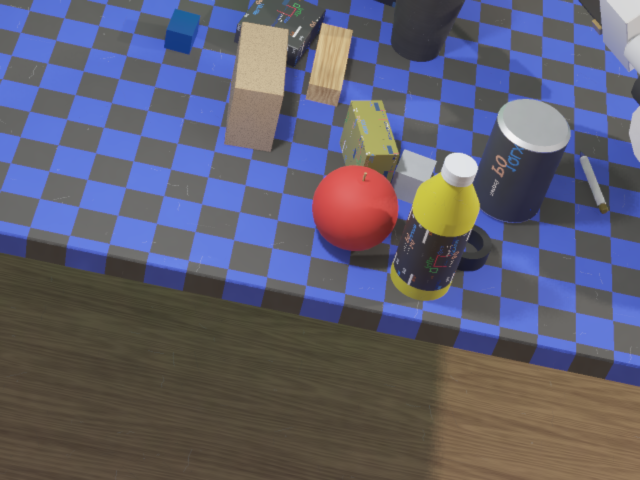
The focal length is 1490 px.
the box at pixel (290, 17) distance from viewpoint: 1.63 m.
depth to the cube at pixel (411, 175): 1.49 m.
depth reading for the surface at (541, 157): 1.44 m.
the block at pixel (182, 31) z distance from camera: 1.58 m.
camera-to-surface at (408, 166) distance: 1.49 m.
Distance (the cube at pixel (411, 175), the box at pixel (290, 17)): 0.26 m.
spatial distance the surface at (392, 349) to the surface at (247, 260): 0.90 m.
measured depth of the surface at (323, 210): 1.41 m.
